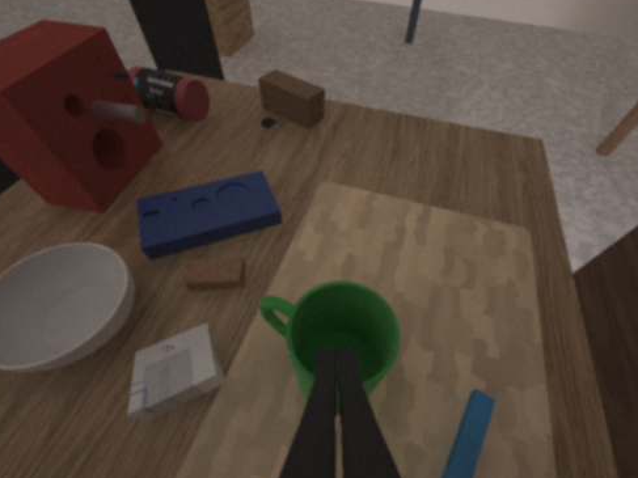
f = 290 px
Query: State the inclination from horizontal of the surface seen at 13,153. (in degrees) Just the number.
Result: 90
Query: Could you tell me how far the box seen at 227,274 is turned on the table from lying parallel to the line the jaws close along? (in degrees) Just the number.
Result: 5
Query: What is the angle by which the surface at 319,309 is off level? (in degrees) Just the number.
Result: 90
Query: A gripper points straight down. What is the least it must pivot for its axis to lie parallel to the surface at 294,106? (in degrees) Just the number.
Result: 0
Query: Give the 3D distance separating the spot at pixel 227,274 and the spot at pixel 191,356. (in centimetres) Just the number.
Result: 8.3
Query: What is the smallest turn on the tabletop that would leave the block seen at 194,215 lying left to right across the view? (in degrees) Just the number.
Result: 22
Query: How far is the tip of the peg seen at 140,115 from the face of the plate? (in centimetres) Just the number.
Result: 4.8
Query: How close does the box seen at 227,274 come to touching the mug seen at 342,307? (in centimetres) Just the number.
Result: 6.0
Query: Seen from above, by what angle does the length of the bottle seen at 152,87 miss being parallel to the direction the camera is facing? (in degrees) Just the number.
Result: 68
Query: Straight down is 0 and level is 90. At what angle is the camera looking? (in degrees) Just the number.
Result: 39
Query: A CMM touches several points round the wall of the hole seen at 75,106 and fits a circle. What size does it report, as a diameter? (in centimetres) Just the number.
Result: 2.2
